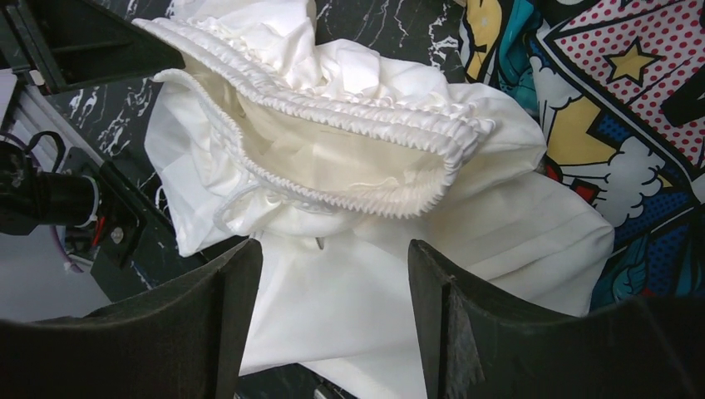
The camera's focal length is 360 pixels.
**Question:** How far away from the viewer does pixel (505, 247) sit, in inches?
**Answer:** Approximately 8.2 inches.

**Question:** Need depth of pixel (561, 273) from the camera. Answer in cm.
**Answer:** 19.9 centimetres or so.

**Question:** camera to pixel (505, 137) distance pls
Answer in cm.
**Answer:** Approximately 15.4 centimetres.

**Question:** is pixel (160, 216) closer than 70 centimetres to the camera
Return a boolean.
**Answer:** true

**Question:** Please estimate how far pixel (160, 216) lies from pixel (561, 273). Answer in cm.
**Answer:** Around 39.1 centimetres.

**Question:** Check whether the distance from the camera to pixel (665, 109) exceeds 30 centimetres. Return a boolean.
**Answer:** false

